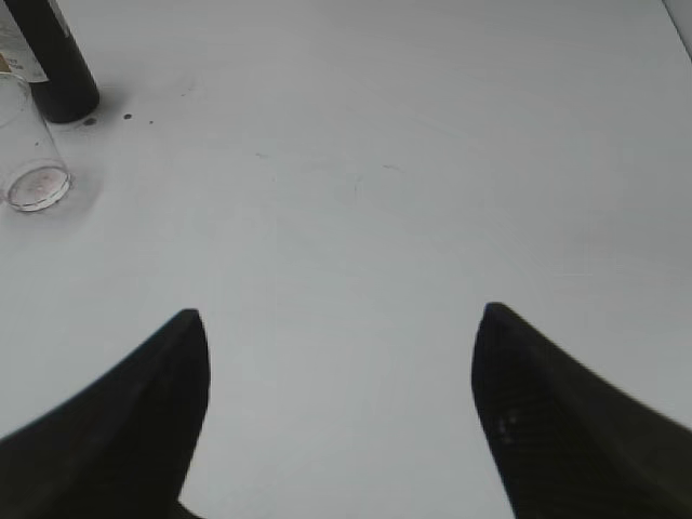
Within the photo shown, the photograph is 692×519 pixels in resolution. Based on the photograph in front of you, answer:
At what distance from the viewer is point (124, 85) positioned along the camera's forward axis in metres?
0.525

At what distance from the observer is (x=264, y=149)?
467 millimetres

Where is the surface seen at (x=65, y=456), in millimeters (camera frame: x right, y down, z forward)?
(-35, 27, 67)

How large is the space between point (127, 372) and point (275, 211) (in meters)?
0.339

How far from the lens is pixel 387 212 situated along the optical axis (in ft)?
1.376

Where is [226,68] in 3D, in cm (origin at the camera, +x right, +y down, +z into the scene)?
(-12.3, -17.2, 53.7)

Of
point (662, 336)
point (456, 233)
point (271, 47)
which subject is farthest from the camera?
point (271, 47)

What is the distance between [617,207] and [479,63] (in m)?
0.203

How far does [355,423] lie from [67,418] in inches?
10.41

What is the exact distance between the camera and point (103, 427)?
0.074 m

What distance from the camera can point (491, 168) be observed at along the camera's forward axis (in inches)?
17.48

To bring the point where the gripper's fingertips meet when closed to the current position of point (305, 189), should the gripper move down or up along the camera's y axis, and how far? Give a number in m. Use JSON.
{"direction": "up", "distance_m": 0.067}

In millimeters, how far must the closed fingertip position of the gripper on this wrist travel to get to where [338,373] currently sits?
228

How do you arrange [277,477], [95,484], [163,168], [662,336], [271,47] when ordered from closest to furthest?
[95,484], [277,477], [662,336], [163,168], [271,47]

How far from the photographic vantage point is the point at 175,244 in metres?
0.406

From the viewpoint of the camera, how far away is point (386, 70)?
1.723 ft

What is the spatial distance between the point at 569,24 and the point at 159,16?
1.453 ft

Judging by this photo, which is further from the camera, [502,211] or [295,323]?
[502,211]

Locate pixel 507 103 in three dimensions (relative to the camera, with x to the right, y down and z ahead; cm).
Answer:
(14.7, -12.6, 49.0)

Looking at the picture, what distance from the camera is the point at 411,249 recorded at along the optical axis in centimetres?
39.8

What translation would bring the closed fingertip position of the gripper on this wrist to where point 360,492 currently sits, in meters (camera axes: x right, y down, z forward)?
(0.008, 0.116, 0.178)

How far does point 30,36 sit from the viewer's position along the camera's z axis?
0.417 meters

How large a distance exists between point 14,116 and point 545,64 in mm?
457

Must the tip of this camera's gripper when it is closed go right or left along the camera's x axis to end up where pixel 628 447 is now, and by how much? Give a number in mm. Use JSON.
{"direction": "right", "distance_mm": 37}

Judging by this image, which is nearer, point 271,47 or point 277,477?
point 277,477

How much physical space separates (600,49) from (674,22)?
4.05 inches

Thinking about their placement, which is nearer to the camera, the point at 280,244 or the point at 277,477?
the point at 277,477
